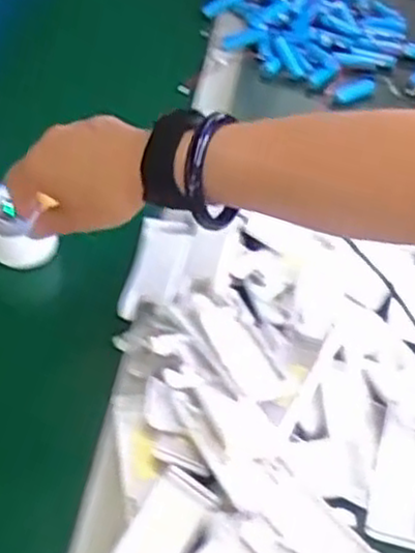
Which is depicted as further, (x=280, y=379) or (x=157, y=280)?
(x=157, y=280)

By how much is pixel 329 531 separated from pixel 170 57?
24.43 inches

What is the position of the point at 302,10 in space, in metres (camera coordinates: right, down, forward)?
(0.108, -0.303, 0.870)

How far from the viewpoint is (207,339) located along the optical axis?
571 mm

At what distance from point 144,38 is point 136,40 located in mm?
11

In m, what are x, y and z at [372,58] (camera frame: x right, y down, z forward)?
(0.186, -0.247, 0.866)

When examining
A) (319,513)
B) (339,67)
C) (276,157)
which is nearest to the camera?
(276,157)

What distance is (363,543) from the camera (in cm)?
50.4

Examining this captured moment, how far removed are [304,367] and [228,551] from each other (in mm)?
146

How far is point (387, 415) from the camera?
1.834 feet

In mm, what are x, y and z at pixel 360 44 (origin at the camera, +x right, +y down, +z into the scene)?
(176, -267, 877)

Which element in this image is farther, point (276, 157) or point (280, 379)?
point (280, 379)

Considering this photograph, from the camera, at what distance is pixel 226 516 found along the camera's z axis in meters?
0.508

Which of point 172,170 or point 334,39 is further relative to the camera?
point 334,39

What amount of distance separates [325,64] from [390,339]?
0.370 m

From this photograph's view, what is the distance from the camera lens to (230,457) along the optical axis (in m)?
0.526

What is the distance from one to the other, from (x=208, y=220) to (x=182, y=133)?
0.178ft

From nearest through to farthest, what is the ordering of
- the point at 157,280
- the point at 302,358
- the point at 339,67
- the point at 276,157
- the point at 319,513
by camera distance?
the point at 276,157 < the point at 319,513 < the point at 302,358 < the point at 157,280 < the point at 339,67

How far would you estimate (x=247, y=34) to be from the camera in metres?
0.878

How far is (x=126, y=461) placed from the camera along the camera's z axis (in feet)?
1.758

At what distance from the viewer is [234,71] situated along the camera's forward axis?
841mm

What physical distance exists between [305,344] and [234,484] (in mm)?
124

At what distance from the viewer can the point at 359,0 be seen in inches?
36.75
